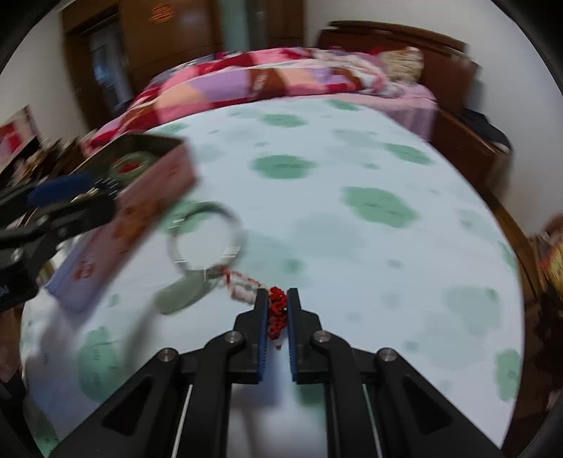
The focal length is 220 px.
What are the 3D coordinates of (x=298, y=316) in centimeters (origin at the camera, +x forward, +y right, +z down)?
(9.0, 1.0, 3.3)

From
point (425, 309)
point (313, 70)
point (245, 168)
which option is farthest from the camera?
point (313, 70)

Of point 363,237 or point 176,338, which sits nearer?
point 176,338

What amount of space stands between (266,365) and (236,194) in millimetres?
146

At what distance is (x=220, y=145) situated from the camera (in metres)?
0.253

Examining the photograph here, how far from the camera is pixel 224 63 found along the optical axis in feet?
2.674

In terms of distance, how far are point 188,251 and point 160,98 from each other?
90.2 centimetres

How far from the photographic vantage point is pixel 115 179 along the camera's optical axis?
20.2cm

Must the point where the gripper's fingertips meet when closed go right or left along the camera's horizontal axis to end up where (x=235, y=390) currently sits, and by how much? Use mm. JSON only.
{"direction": "left", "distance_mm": 23}

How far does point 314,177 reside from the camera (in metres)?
0.201

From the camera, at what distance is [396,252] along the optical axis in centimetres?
14.4

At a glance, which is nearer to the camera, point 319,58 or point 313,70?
point 313,70

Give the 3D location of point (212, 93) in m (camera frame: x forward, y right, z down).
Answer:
(0.683, -0.245, -0.579)

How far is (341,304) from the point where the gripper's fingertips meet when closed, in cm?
4.1

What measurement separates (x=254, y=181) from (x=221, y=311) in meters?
0.127

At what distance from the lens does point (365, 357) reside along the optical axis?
6.9 centimetres

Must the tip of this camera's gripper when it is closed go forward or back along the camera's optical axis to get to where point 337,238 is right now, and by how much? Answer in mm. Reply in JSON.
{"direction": "forward", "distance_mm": 29}

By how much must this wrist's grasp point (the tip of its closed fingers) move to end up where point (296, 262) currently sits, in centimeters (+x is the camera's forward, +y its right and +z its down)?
(1.9, 1.4, -2.2)

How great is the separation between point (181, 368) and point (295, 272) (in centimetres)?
9.7

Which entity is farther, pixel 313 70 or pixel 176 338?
pixel 313 70

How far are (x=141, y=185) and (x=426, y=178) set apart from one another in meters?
0.286

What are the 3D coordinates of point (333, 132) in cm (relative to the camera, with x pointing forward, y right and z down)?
(25.3, 7.7, -14.3)

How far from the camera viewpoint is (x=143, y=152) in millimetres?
245

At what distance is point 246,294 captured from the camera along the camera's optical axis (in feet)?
0.441

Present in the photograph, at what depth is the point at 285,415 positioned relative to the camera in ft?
0.285

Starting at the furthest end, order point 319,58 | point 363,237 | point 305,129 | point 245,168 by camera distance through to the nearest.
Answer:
1. point 319,58
2. point 305,129
3. point 245,168
4. point 363,237

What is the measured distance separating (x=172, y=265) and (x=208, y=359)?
106 millimetres
